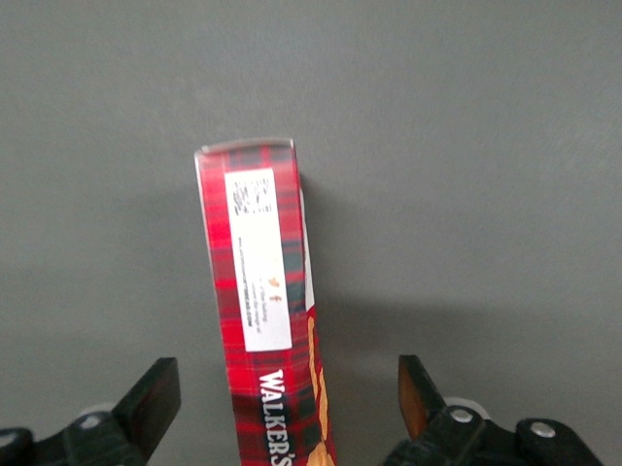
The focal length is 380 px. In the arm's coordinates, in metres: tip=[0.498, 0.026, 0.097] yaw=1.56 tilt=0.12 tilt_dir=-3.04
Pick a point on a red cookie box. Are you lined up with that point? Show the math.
Red cookie box: at (259, 302)
Spot straight below the gripper: (285, 358)
Gap right in the image ≈ -0.009 m
Gap up in the image ≈ 0.027 m
Image right, in the arm's axes = (cos(yaw), sin(yaw)) = (cos(1.56), sin(1.56)) = (0.011, 1.000)
Image up, in the arm's axes = (-sin(yaw), cos(yaw)) = (-1.000, 0.011)
Move = gap right × image right + gap up × image up = -0.009 × (0.011, 1.000) + 0.027 × (-1.000, 0.011) = (-0.027, -0.009) m
Goal = tip + move = (0.498, 0.026) + (-0.027, -0.009) = (0.471, 0.017) m
Length of the move = √((-0.027)² + (-0.009)²) = 0.028 m
Lined up (within 0.02 m)? 0.028 ≥ 0.02, so no
